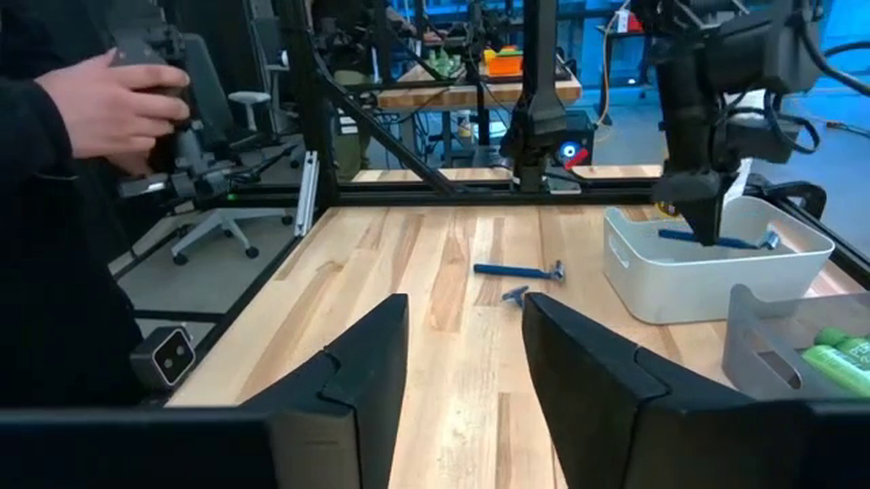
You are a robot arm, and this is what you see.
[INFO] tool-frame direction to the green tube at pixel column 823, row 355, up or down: down
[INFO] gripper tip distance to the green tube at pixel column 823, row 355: 427 mm
